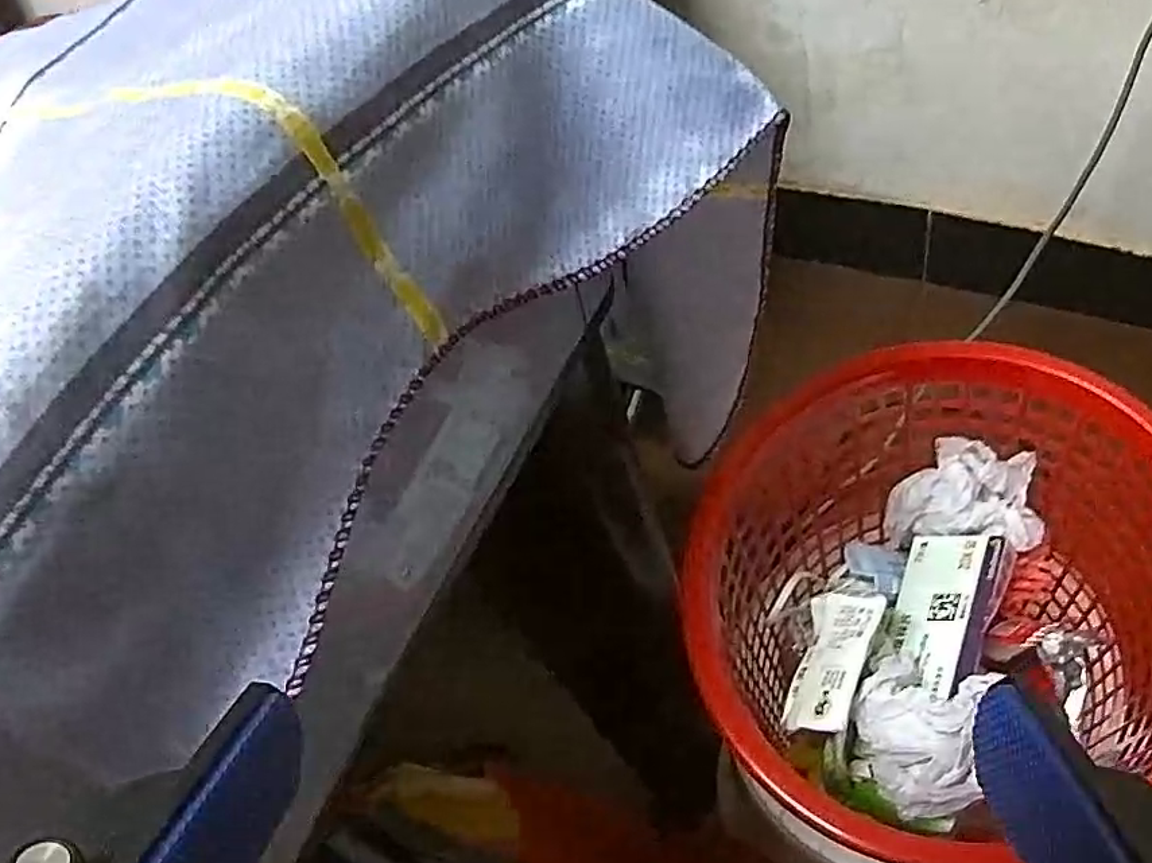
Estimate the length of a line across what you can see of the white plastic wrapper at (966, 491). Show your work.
Actual size ~ 4.2 cm
Edge pixels: (964, 534), (969, 438)
Size in the image = sqrt((969 - 964)**2 + (534 - 438)**2) = 96 px
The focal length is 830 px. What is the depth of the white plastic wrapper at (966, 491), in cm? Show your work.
Depth = focal length * actual size / size in the image = 830 * 4.2 / 96 = 36.3 cm
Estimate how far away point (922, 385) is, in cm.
33.3
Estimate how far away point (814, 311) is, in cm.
111.3
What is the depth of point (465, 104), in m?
0.16
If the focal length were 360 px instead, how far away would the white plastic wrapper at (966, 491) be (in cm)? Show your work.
Depth = focal length * actual size / size in the image = 360 * 4.2 / 96 = 15.8 cm
